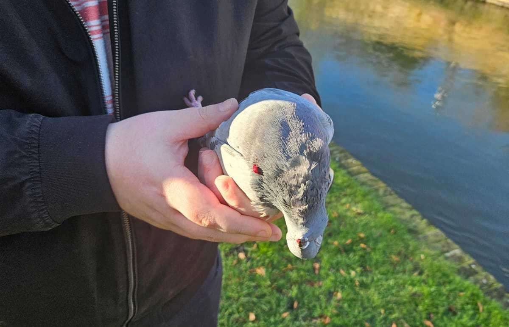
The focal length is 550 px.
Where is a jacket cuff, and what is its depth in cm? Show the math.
Pixel: (75, 166)
Opposite edges: (71, 117), (78, 213)
Apparent span = √((78 - 71)² + (213 - 117)²) = 96 px
Actual span ≈ 10.0 cm
Distance from the camera = focal length × actual span / apparent span = 550 × 10.0 / 96 = 57.3 cm
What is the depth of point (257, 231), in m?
0.63
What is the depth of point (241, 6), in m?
0.70
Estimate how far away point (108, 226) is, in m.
0.66
